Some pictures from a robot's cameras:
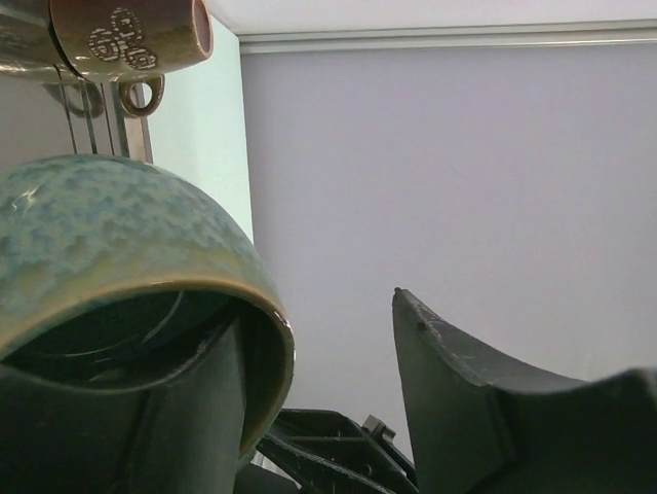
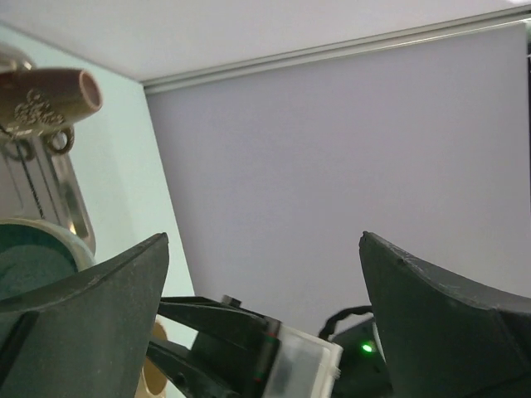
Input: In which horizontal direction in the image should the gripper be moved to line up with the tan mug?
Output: left
